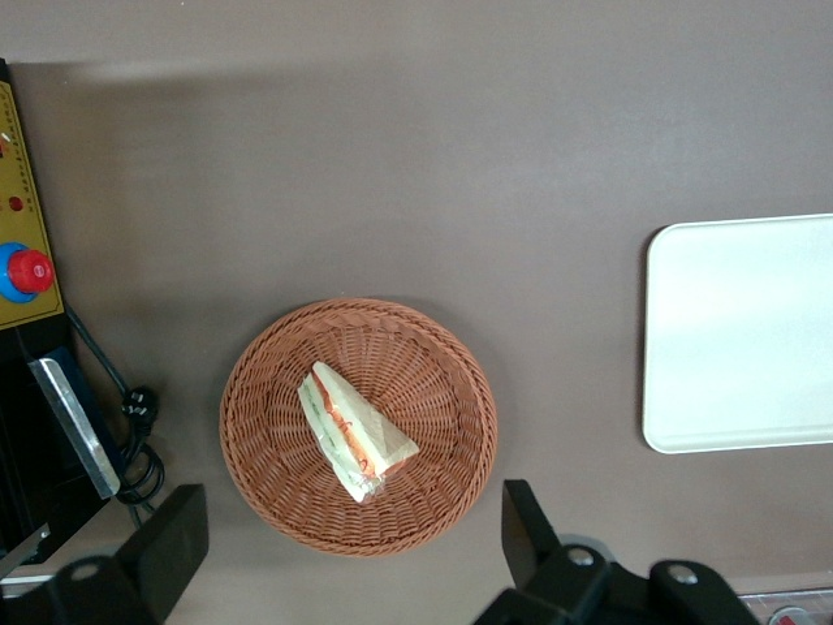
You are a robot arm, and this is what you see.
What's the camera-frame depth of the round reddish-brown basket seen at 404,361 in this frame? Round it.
55cm

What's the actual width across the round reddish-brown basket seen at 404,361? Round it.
29cm

